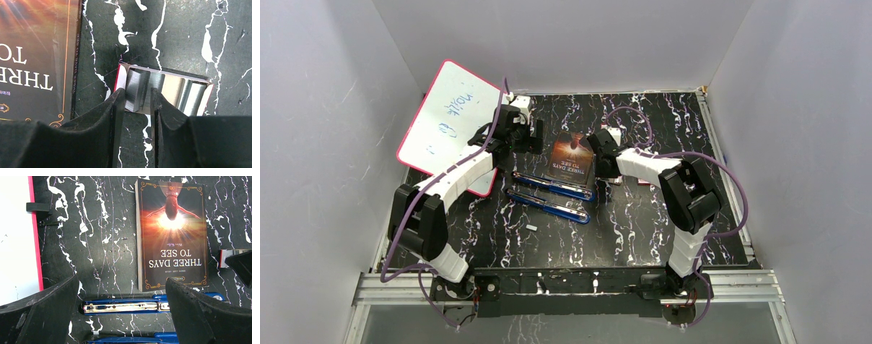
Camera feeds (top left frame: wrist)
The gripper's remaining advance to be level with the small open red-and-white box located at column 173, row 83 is 0.6 cm.
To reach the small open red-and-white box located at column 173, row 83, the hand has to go right.
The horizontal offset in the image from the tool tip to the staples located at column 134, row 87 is 0.1 cm left.
